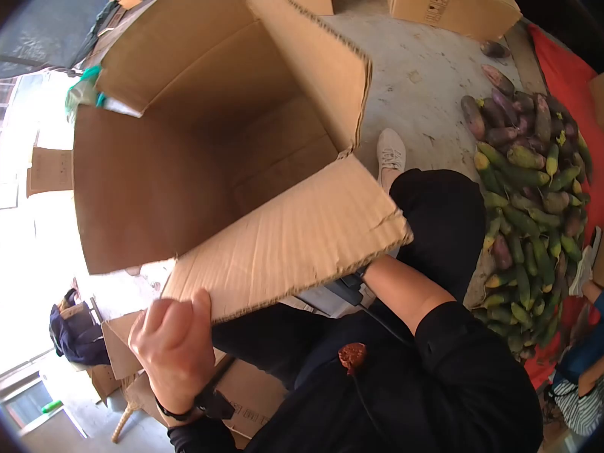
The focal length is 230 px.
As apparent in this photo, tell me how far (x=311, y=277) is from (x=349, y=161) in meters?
0.148

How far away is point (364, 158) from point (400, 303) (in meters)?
0.522

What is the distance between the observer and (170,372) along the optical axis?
131 mm

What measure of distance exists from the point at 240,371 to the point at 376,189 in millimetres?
668

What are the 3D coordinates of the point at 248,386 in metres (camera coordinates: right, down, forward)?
(-0.152, 0.449, 0.531)

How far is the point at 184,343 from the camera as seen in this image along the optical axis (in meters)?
0.143

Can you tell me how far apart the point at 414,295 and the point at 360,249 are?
19.6cm

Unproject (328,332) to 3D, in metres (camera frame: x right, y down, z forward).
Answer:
(0.057, 0.224, 0.456)

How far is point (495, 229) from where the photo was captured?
1.851 ft

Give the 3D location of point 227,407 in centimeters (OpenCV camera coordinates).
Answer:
(-8.7, 21.0, 19.8)

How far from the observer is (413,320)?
0.286 m

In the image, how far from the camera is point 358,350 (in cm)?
25.4

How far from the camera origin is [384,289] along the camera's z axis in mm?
322

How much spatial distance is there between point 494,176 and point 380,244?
76.6 cm

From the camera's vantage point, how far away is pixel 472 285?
0.657 meters

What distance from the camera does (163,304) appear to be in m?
0.153

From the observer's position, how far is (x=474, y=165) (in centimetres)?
61.6
